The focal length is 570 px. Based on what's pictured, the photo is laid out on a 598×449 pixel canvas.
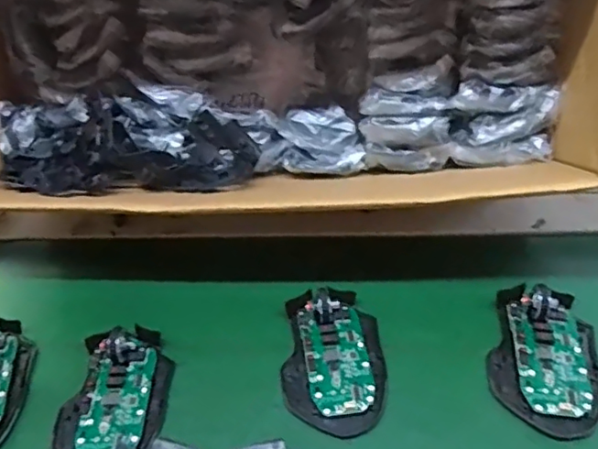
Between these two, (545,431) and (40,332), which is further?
(40,332)

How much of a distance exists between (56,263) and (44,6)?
0.237 meters

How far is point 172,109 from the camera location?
49.7 centimetres

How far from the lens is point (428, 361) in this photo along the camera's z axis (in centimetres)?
43.0

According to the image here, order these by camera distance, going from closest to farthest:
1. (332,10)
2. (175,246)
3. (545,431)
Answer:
(545,431) → (332,10) → (175,246)

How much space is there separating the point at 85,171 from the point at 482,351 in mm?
352

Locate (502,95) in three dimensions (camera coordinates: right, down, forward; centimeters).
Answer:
(16.6, -10.5, 46.9)

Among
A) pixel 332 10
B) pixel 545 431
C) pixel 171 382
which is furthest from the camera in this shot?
pixel 332 10

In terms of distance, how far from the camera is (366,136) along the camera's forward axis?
0.500 metres

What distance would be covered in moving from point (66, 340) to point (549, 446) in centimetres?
36.6

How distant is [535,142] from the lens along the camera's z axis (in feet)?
1.547

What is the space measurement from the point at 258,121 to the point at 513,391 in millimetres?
294

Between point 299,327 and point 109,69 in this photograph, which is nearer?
point 299,327

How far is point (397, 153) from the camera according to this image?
0.495m

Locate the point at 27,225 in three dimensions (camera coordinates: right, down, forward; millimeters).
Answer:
(-283, 1, 590)

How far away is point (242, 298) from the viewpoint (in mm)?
493

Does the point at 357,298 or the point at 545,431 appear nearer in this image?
the point at 545,431

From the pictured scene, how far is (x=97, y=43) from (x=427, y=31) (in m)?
0.285

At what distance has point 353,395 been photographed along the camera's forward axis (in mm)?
405

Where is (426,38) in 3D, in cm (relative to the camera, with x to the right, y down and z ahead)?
(10.4, -15.2, 46.8)

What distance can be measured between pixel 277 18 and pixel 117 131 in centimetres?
17.0

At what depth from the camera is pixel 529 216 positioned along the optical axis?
20.86 inches

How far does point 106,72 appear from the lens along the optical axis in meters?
0.504
